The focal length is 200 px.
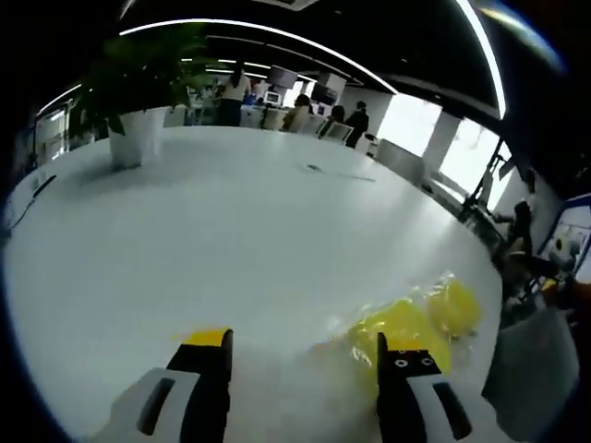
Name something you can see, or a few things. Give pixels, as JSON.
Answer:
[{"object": "white pot", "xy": [138, 138]}]

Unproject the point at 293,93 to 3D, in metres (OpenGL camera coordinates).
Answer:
(-0.430, 5.085, -5.370)

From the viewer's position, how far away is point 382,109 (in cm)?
436.6

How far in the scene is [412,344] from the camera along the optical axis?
84 millimetres

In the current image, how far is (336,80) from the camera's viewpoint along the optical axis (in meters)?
4.561

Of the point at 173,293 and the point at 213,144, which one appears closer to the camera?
the point at 173,293

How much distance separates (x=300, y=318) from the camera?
163mm

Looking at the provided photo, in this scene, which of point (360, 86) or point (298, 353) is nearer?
point (298, 353)

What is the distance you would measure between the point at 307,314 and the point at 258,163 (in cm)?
37.9

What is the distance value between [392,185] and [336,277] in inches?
24.63

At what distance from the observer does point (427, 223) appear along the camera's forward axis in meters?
0.478

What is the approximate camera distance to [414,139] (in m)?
4.014

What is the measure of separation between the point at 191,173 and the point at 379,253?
1.172 feet

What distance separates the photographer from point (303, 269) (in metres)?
0.211

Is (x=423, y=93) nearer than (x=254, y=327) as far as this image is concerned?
No

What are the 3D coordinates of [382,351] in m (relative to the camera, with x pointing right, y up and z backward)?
(0.040, -0.057, -0.084)

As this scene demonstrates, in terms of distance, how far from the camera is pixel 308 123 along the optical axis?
2.243 meters

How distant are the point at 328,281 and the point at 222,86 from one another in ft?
9.238
